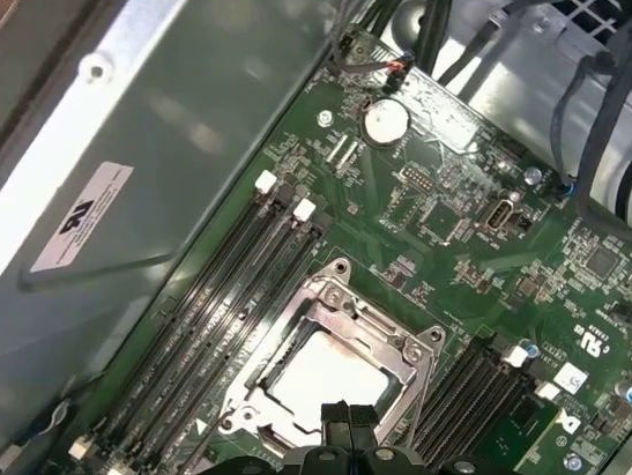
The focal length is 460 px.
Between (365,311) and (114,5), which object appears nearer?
(114,5)

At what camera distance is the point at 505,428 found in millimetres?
210

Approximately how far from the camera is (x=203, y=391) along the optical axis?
0.222 meters

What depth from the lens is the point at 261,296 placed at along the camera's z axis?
219 millimetres

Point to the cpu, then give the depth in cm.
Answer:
(320, 375), 21.3 cm

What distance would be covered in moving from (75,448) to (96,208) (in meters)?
0.150

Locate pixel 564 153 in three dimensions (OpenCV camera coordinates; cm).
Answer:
(12.7, -4.3, 23.1)

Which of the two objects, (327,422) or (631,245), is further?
(631,245)

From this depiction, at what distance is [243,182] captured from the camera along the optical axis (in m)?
0.218

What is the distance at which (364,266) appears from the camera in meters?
0.219

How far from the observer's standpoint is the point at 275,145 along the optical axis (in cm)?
21.8

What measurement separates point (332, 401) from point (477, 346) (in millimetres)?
74

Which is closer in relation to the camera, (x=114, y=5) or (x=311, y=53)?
(x=114, y=5)

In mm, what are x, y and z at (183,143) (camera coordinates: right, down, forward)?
(-39, -27, 135)

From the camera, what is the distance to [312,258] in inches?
8.63

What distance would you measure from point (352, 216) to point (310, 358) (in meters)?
0.070

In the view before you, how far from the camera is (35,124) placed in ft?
0.223

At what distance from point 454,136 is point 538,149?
0.049 m
